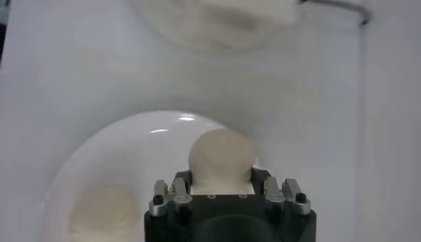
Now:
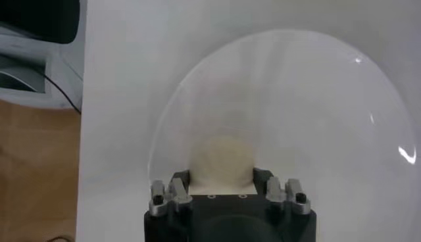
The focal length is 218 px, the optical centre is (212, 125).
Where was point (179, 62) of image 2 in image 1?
[79, 130]
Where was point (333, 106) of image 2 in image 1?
hidden
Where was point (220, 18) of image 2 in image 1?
[117, 94]
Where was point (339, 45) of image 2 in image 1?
[206, 121]
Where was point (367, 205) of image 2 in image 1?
out of view
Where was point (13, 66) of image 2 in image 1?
out of view
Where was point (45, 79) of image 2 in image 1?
out of view
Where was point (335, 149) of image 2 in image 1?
hidden
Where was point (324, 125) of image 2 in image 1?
hidden
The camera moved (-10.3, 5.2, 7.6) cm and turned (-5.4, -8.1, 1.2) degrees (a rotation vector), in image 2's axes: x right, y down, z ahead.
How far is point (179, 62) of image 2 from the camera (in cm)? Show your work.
Match in image 1: (79, 130)
Lens distortion: small
With the camera's turn undone = (79, 130) rotated by (5.4, 8.1, -1.2) degrees = (118, 112)
Parallax in x = 118 - 179 = -61 px
Pixels from centre = 118 - 212 = -94 px
Depth = (focal length · move right - pixels from centre · move ahead) / parallax = (218 · (-10.3) - (-94) · 7.6) / (-61) = (-2245.4 - (-714.4)) / (-61) = -1531 / (-61) = 25.1 cm
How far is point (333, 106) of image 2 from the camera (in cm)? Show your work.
Match in image 1: hidden, so can't triangulate
Depth by eye ≈ 26.1 cm
